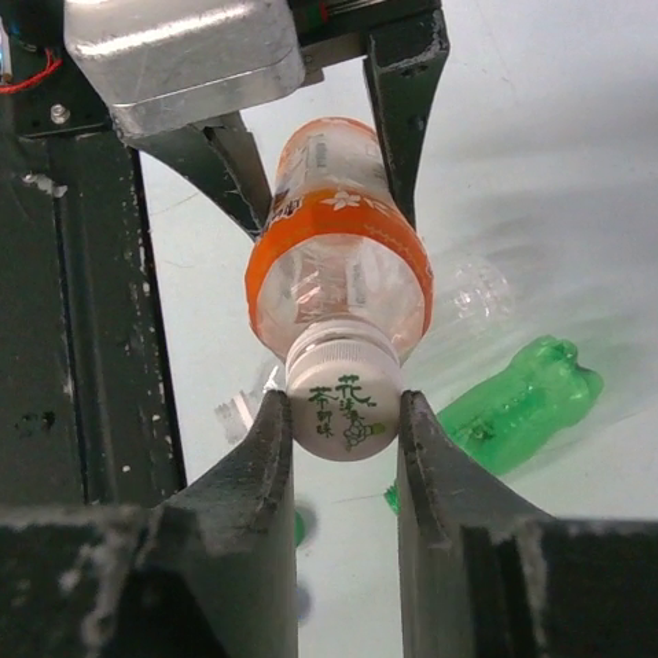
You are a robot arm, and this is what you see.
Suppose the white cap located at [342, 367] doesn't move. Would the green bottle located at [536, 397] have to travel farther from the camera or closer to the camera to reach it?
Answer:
closer
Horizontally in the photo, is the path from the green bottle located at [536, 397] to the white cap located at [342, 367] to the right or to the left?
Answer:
left
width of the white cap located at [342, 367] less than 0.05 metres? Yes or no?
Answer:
yes
